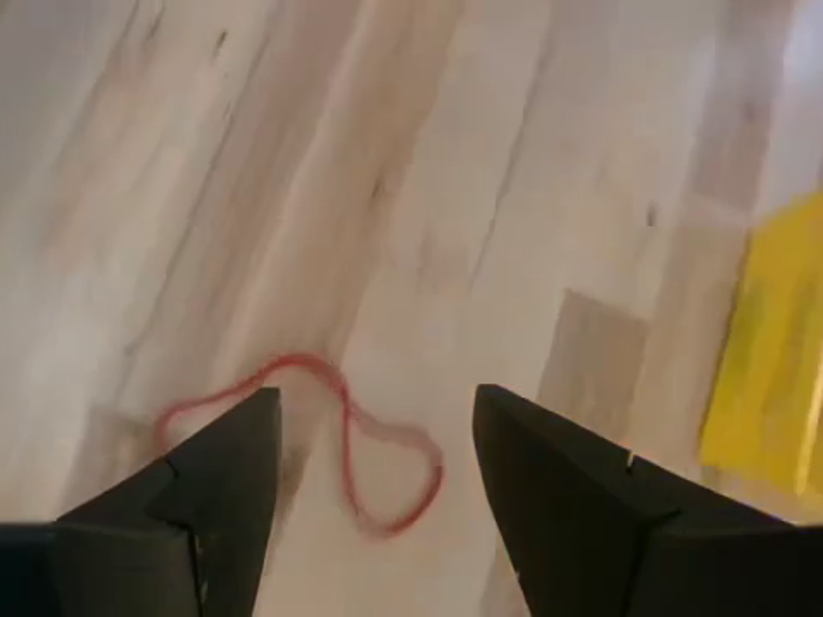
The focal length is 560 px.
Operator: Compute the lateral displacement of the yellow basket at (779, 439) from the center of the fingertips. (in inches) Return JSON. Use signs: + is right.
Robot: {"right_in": 6.3}
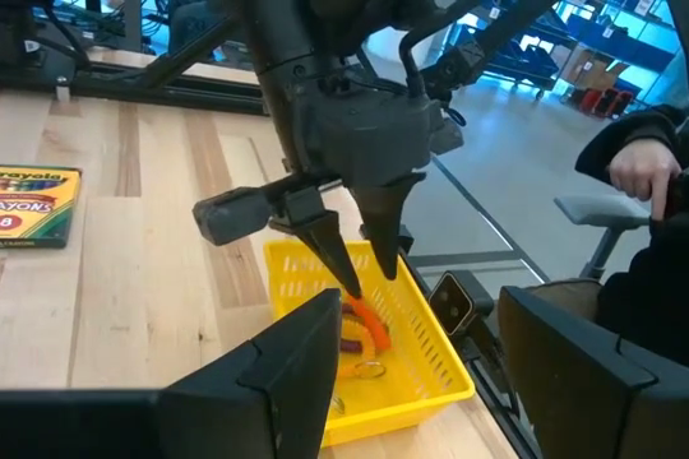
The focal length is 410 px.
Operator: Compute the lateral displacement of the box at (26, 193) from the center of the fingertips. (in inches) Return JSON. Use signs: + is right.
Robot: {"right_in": -12.4}
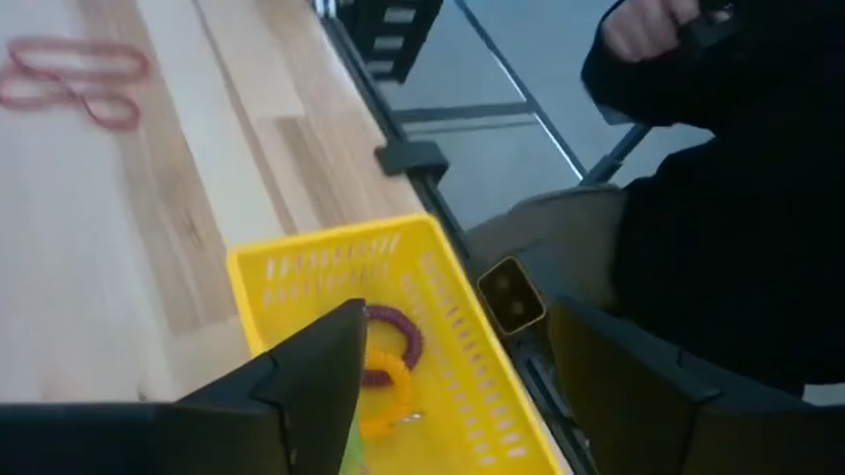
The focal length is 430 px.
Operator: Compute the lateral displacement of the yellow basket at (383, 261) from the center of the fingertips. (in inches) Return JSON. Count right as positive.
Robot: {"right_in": -1.4}
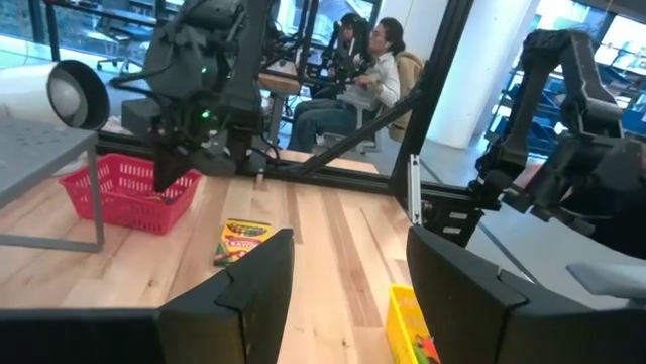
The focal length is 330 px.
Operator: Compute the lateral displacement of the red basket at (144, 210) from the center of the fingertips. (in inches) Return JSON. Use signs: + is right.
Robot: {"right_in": -10.0}
